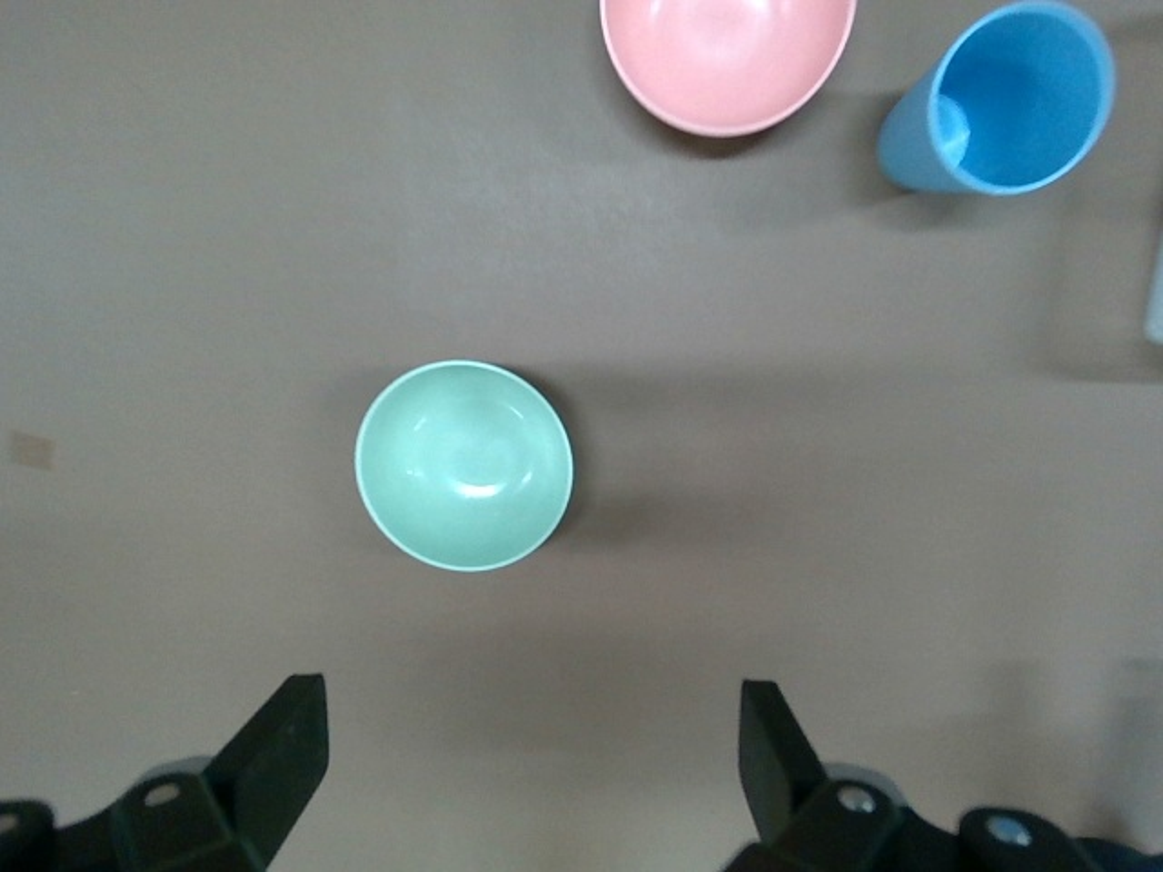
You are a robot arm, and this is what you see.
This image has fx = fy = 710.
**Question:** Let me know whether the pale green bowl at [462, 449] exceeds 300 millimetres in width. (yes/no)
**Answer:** No

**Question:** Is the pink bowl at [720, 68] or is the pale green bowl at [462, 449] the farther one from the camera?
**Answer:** The pale green bowl

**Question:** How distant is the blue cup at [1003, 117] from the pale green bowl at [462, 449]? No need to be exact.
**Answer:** 380 millimetres

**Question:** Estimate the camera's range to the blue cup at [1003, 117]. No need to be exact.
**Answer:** 390 millimetres

